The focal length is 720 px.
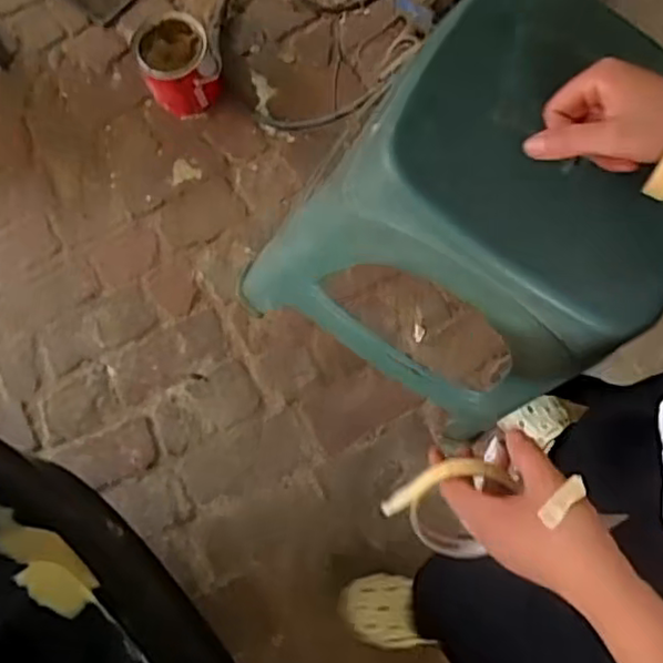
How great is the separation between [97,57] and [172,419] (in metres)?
0.81

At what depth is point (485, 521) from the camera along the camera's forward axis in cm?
48.5

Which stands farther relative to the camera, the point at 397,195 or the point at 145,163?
the point at 145,163

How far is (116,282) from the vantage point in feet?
4.87

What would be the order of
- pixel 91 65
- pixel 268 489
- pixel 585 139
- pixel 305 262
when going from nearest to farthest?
pixel 585 139, pixel 305 262, pixel 268 489, pixel 91 65

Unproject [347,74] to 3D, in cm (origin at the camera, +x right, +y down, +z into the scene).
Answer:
(3.6, -57.5, 157.8)

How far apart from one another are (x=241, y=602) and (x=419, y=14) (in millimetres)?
1194

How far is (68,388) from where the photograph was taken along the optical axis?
145.5 cm

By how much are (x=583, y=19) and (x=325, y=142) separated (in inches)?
39.98

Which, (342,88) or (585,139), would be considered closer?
(585,139)

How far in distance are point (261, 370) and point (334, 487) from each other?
26.5 cm

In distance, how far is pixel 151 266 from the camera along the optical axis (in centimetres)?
147.7

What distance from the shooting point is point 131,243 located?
1.50 meters

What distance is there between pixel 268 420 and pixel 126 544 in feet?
1.64

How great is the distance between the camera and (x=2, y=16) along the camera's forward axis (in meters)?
1.59

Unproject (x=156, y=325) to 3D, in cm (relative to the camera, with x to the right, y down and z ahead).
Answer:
(-35.4, -1.4, 147.4)

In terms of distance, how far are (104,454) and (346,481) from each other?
46.7 centimetres

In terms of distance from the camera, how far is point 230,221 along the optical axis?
146.7cm

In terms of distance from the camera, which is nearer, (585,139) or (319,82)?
(585,139)

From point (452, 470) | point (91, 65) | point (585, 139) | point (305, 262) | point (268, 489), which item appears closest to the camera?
point (585, 139)

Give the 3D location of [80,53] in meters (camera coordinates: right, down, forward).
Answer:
(-0.544, -0.601, 1.534)

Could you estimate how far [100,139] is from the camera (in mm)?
1516

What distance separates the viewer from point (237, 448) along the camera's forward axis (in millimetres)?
1416
